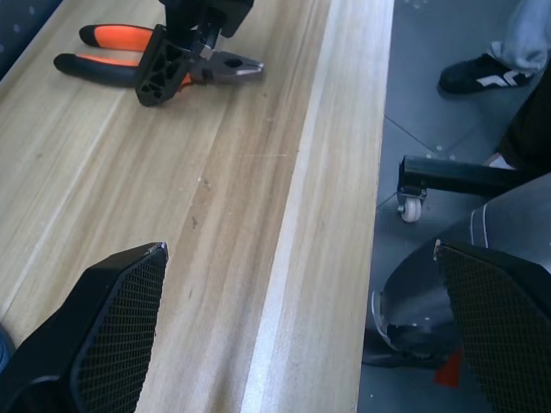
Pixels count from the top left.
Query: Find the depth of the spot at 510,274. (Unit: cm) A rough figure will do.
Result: I'd say 7 centimetres.
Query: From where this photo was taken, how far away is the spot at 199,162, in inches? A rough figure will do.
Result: I'd say 10 inches.
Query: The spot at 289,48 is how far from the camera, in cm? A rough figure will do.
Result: Maybe 31 centimetres.
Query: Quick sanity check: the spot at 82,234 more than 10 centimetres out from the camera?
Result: yep
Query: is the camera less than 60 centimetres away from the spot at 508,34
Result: nope
